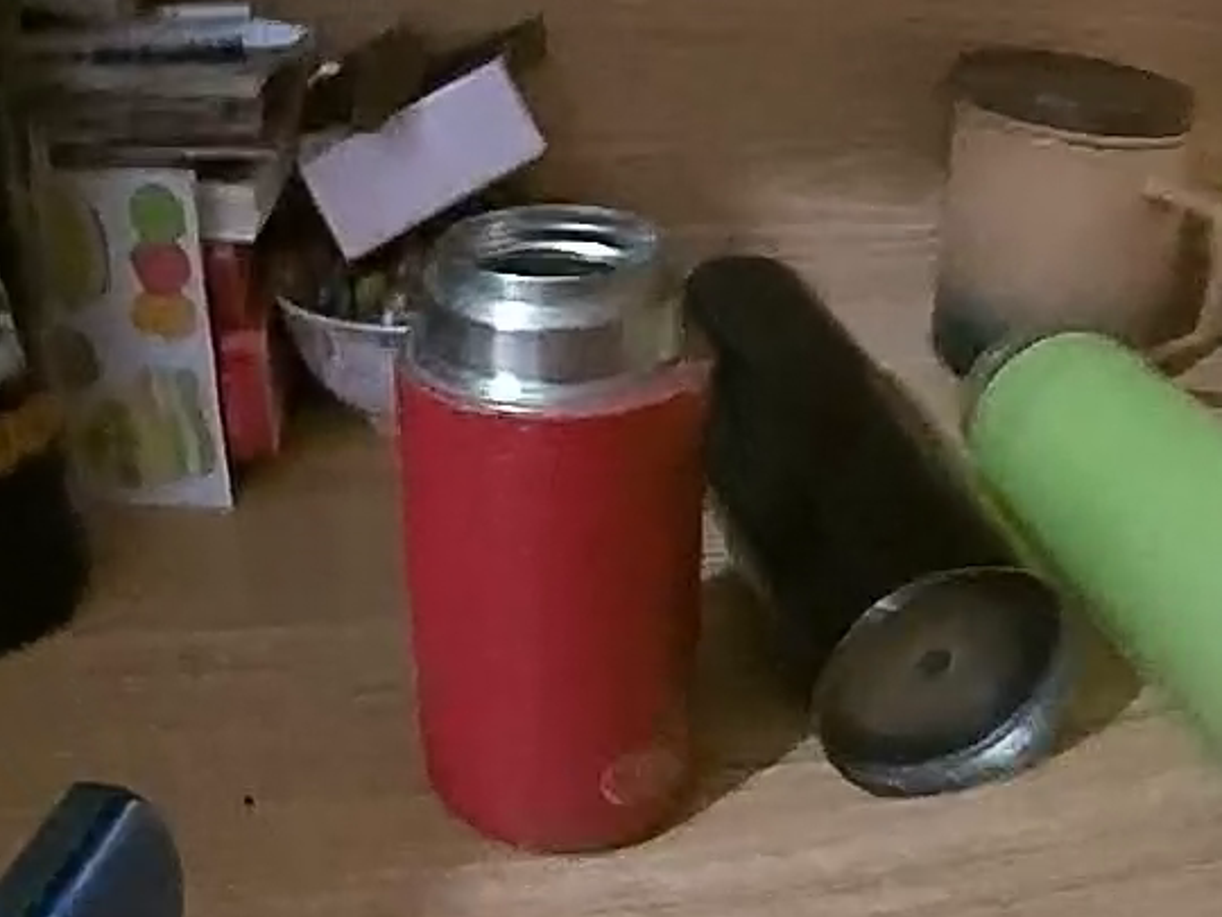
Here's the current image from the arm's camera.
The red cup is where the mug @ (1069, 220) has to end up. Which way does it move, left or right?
Left.
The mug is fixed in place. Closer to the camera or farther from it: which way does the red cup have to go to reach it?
Farther.
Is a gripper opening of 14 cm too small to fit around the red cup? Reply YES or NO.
NO.
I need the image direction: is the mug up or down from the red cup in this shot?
Up.
